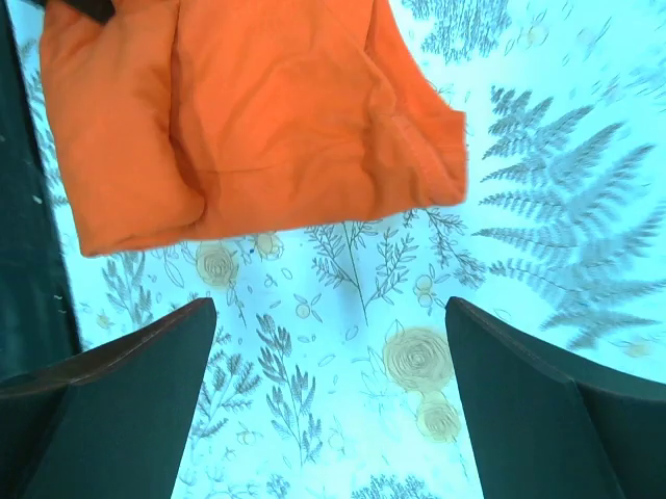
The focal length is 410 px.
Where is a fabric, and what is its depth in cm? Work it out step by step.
Location: (329, 130)
Opposite edges: (53, 130), (428, 83)
Apparent size = √((428 - 53)² + (130 - 83)²) = 378 px
Real size ≈ 20.7 cm
Distance from the camera = focal length · real size / apparent size = 410 · 20.7 / 378 = 22.5 cm
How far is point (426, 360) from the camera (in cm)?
24.3
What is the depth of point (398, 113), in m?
0.220
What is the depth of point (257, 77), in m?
0.233
